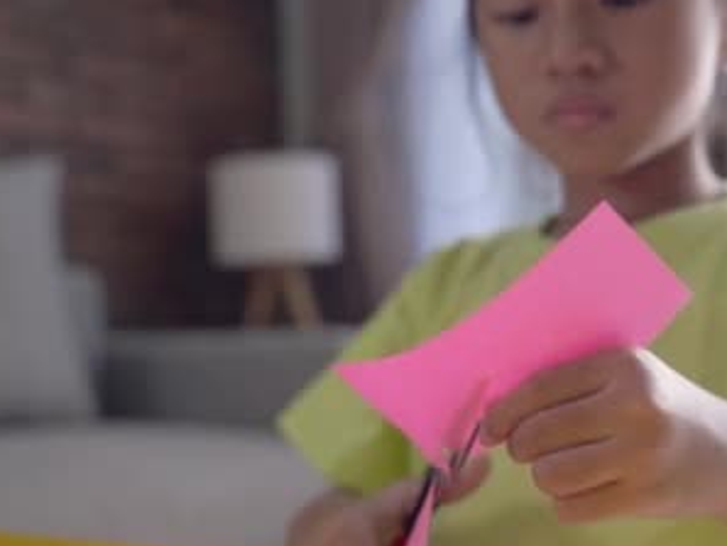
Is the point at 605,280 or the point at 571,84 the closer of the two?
the point at 605,280

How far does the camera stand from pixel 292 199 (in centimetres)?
303

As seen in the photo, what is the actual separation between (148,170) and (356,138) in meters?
0.53

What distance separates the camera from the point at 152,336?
9.06ft

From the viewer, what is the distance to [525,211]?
2.94 meters

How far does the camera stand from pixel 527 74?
0.77 m

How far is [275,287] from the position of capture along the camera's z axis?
3.32m

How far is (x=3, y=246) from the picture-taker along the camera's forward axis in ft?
7.75

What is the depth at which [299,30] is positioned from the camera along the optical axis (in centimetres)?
369

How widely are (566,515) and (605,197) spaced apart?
1.36 feet

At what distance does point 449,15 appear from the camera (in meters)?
3.20

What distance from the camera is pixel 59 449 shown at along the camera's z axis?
189 cm

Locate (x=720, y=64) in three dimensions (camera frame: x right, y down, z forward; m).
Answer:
(0.23, -0.13, 0.83)

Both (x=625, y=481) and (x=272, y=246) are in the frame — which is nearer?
(x=625, y=481)

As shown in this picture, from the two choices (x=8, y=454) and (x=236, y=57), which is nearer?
(x=8, y=454)

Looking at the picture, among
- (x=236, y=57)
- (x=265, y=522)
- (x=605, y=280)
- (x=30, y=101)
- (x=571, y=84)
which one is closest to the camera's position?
(x=605, y=280)

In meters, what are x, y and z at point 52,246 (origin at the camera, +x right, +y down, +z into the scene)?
(-0.59, -0.05, 2.54)

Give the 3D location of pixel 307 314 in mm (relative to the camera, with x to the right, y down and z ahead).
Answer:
(-133, 99, 3134)

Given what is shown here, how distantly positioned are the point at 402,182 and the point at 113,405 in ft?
3.24

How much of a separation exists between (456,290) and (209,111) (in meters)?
2.67

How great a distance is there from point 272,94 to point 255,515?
7.35ft

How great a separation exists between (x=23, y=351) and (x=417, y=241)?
1.21 metres

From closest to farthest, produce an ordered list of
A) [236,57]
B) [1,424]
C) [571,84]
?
[571,84], [1,424], [236,57]
